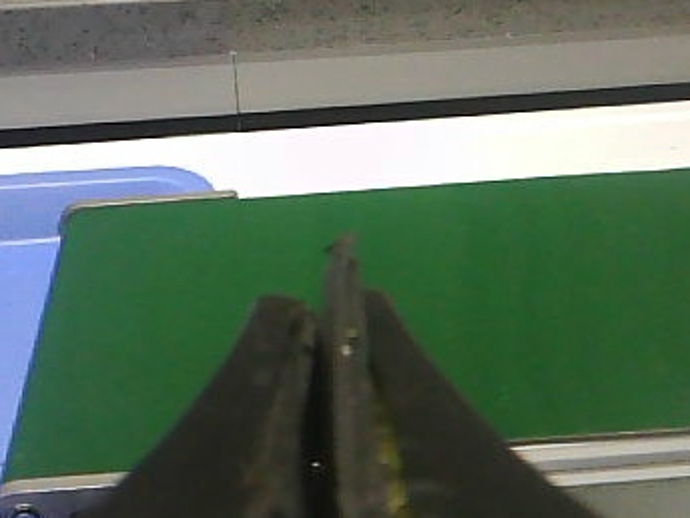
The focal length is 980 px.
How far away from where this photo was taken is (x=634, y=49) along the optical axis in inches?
24.14

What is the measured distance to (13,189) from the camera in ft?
1.682

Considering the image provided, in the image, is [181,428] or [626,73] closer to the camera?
[181,428]

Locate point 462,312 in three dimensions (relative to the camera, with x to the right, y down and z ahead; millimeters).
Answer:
(45, 20, 383)

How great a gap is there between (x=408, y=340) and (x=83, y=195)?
0.443m

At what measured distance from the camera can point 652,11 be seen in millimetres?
590

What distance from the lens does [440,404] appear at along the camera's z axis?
90 millimetres

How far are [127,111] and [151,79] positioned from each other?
0.028 metres

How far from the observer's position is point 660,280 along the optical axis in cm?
39.5

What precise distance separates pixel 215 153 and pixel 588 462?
33.2cm

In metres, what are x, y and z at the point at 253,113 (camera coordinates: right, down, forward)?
(-0.058, -0.092, 0.619)

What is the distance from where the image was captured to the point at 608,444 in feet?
1.101

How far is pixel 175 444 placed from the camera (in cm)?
8.6

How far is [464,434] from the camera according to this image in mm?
85

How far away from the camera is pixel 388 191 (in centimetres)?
44.7

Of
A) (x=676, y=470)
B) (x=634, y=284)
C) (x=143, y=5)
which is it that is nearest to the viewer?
(x=676, y=470)

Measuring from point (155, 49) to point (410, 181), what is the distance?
0.563 ft

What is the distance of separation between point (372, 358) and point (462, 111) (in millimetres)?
547

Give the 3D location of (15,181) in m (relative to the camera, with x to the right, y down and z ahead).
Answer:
(-0.175, -0.041, 0.518)

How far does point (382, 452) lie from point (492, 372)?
28.0cm

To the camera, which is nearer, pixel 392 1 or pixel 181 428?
pixel 181 428

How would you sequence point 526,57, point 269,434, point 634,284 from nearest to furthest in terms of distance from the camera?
point 269,434 < point 634,284 < point 526,57

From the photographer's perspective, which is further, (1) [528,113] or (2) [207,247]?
(1) [528,113]
